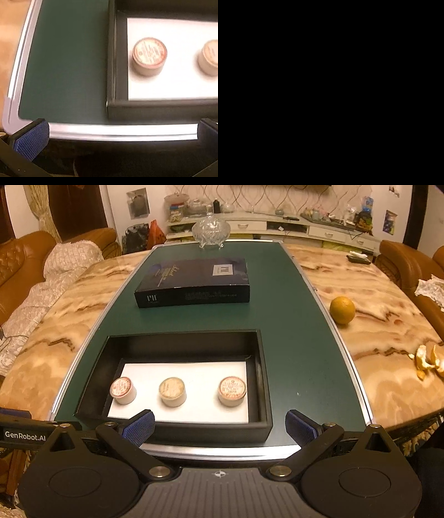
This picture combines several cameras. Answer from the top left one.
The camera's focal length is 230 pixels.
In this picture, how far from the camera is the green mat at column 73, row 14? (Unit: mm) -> 311 millimeters
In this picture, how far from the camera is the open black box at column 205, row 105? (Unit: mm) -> 204 millimeters
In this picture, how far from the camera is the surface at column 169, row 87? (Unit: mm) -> 266 millimeters
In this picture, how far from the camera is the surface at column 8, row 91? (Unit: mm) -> 268 millimeters
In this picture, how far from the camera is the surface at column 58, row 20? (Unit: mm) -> 309 millimeters
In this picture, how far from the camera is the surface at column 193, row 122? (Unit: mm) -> 247 millimeters
